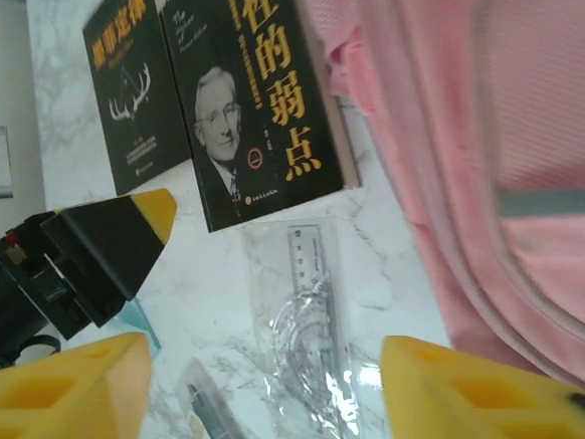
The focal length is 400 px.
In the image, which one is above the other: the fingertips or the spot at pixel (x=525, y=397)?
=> the fingertips
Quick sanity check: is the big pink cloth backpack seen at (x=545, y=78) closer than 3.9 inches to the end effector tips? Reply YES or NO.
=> NO
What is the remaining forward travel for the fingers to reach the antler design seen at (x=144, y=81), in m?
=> 0.325
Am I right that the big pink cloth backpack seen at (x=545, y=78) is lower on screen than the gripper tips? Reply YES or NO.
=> NO
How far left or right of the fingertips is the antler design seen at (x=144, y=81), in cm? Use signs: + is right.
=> -11.8
